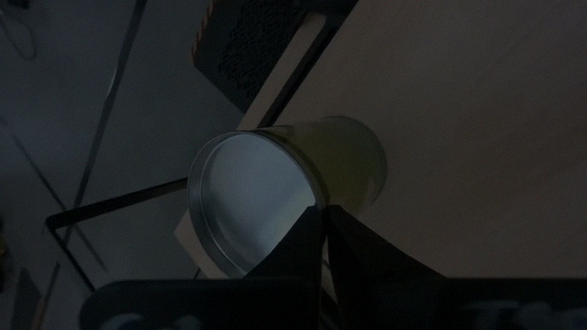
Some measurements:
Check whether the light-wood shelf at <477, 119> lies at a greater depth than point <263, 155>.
Yes.
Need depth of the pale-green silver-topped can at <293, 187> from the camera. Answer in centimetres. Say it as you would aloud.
Ten centimetres.
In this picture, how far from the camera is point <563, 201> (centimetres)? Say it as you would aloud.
Fourteen centimetres.
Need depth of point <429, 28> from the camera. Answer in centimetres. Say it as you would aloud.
Fifteen centimetres.
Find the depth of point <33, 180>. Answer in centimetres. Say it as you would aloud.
Two hundred fifty-one centimetres.
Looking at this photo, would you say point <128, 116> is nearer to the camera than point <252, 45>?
No.
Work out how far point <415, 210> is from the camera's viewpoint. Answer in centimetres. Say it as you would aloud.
Eighteen centimetres.
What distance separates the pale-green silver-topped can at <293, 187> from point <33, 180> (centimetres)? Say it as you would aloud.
Three hundred twenty-nine centimetres.
